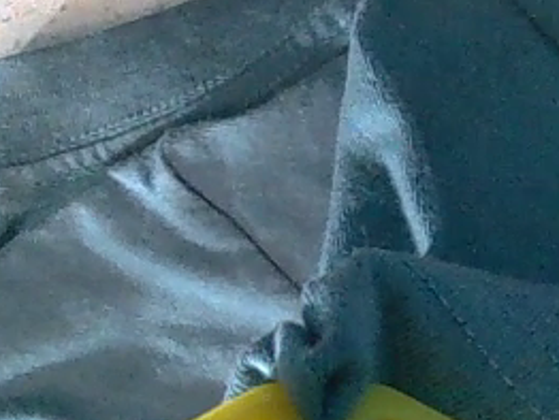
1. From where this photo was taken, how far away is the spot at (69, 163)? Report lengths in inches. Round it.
7 in.
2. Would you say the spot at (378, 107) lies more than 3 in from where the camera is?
yep
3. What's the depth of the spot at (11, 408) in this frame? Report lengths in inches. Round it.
The camera is 8 in from the spot at (11, 408).
